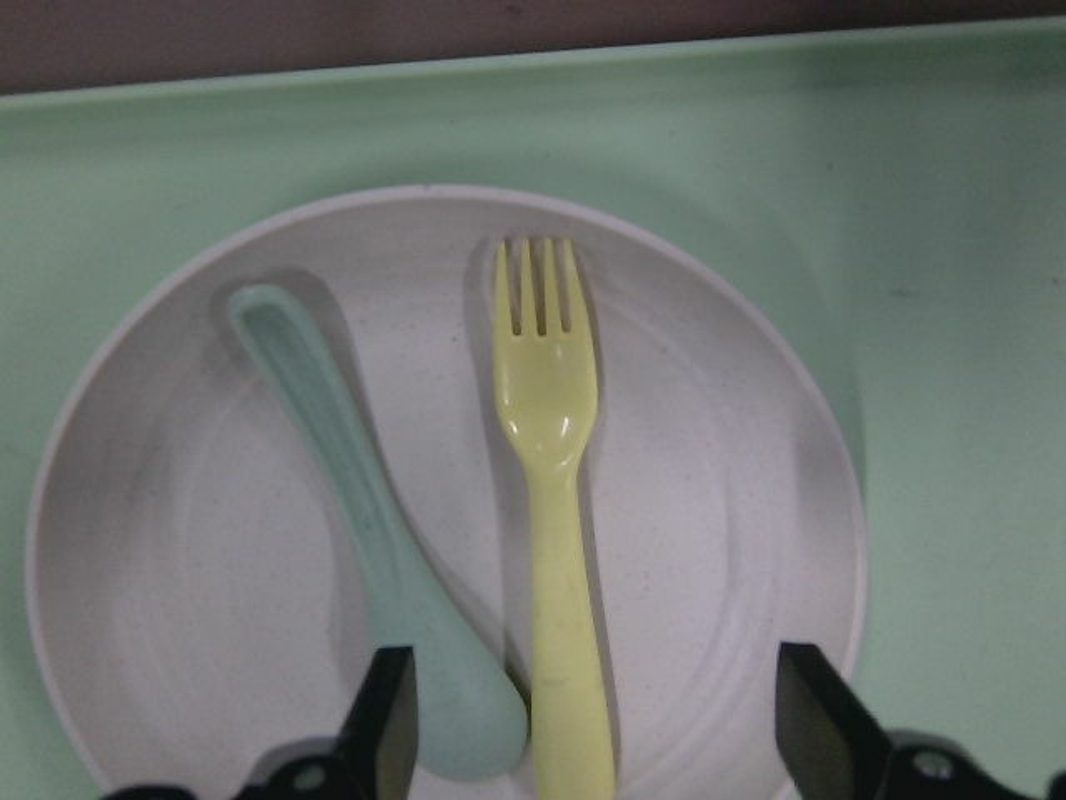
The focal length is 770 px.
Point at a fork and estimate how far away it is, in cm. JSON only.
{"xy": [542, 349], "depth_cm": 18.9}
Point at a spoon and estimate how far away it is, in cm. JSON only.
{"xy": [472, 709], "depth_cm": 21.5}
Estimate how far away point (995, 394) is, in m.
0.21
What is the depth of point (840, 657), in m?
0.20
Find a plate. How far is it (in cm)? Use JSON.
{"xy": [197, 624], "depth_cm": 20.7}
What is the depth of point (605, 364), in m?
0.20
